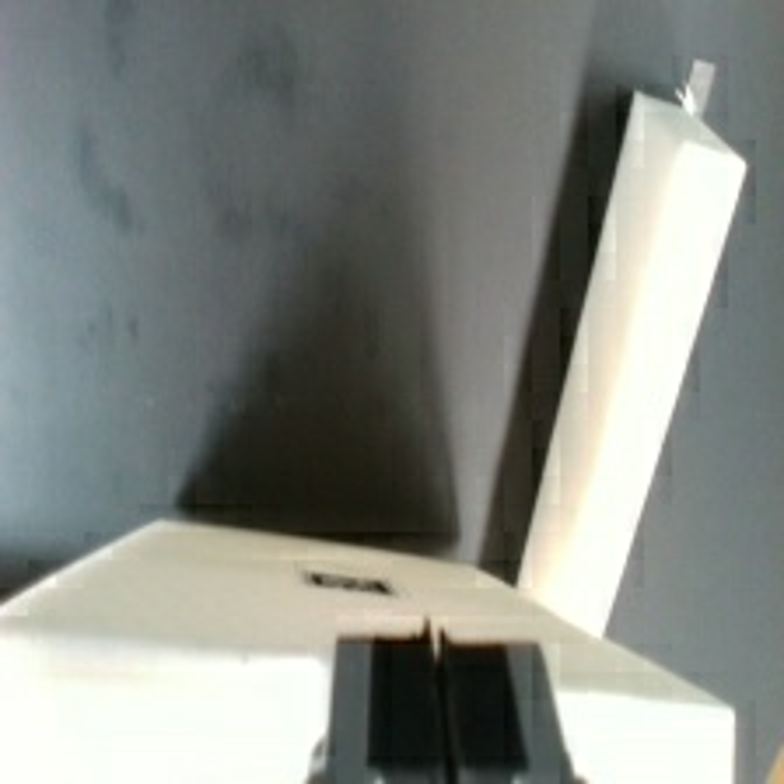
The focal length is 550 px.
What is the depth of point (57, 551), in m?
0.205
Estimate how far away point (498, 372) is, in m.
0.206
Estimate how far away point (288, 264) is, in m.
0.183
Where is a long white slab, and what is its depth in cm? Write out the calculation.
Pixel: (631, 351)
Edges: (575, 354), (680, 379)
Span in pixels = sqrt((680 - 575)^2 + (379 - 354)^2) = 108 px
Real span: about 3.5 cm
Depth = focal length * real span / span in pixels = 550 * 3.5 / 108 = 17.8 cm
